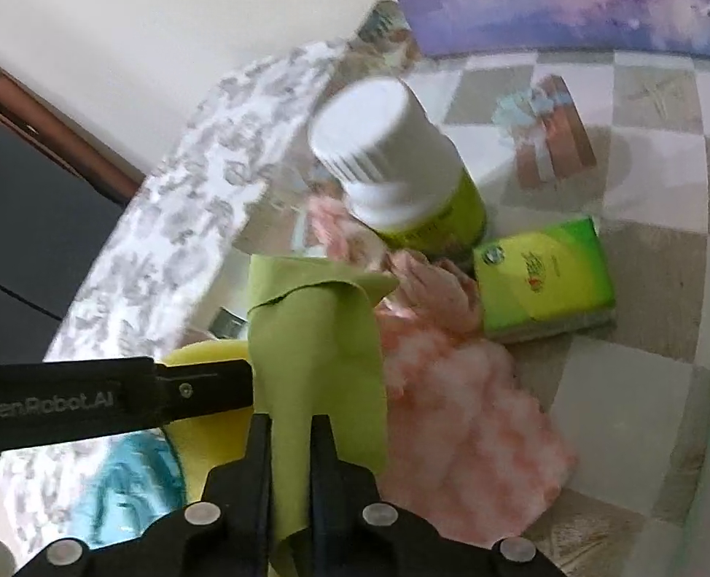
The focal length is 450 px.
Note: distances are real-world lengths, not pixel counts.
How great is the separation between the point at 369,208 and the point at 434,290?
0.05 m

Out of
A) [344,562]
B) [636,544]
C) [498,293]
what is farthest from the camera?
[498,293]

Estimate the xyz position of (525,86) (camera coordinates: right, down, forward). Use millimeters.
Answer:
(124, -140, 276)

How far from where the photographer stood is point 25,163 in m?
1.02

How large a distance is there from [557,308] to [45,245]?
1382mm

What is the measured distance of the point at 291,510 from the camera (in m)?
0.09

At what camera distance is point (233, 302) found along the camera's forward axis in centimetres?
30.6

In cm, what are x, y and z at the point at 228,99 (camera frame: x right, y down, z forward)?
(-15.9, -25.2, 53.8)

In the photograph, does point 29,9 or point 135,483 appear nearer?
point 135,483

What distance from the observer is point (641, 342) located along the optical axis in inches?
6.67

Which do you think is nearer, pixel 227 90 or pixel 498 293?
pixel 498 293

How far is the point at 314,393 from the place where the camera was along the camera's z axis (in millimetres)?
117

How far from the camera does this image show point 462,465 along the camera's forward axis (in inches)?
6.39

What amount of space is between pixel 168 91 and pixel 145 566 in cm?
89.6

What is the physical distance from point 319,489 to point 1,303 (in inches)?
53.74

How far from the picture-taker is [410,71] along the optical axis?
0.35 metres

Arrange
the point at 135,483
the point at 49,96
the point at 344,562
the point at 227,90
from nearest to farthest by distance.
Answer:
the point at 344,562 < the point at 135,483 < the point at 227,90 < the point at 49,96

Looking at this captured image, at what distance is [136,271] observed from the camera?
44.1 centimetres

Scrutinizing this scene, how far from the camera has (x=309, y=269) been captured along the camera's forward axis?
0.15 m

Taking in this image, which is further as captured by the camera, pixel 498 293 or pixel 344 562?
pixel 498 293

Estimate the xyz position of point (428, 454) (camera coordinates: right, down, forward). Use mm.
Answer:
(29, 62, 160)

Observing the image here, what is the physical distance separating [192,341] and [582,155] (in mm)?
279
